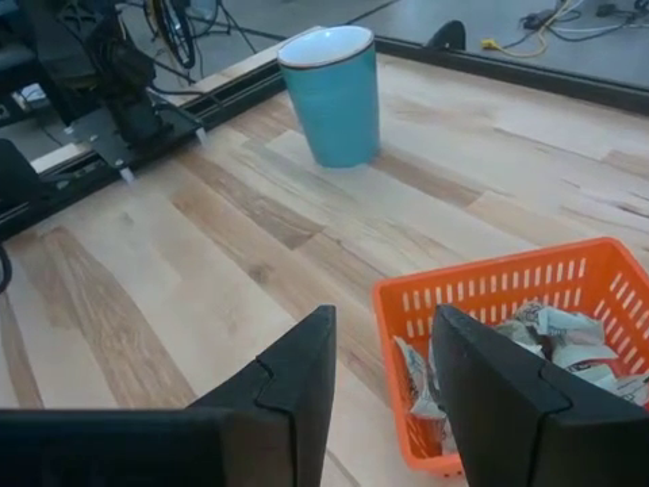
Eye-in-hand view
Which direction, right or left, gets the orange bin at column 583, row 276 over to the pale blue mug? Left
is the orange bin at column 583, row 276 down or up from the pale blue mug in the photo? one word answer Down
